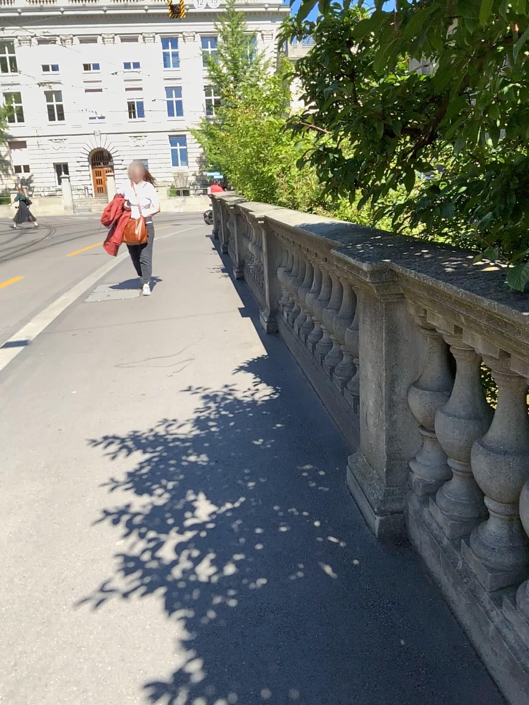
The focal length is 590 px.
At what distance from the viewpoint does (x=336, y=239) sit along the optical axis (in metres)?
2.64

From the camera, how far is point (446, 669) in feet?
5.36

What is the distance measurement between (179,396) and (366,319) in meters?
1.97

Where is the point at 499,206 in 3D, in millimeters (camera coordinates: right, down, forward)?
(749, -462, 1883)

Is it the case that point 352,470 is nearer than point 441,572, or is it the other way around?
point 441,572

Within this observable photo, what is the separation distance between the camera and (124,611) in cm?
195

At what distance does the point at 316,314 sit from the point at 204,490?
1.48 meters

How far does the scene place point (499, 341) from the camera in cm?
140

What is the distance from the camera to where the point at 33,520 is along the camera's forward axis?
2523 millimetres

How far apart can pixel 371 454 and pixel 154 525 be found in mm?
941

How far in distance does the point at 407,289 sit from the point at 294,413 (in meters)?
1.76

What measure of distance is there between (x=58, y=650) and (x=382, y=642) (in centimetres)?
99

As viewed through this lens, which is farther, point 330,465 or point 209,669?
point 330,465

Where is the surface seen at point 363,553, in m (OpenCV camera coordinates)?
(0.36, 0.74, 2.15)

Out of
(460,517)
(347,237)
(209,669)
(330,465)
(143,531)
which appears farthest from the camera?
(330,465)

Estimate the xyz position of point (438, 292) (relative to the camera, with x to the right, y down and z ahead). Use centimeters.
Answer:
(47, -16, 160)

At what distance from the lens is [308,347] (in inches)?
155

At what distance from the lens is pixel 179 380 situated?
4.20 metres

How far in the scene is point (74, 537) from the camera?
2.38 meters

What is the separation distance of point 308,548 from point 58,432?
1.85 m

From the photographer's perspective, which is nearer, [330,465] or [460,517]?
[460,517]

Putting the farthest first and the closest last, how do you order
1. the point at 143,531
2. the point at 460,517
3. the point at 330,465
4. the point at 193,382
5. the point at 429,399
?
1. the point at 193,382
2. the point at 330,465
3. the point at 143,531
4. the point at 429,399
5. the point at 460,517

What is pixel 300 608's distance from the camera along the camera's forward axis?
190 centimetres
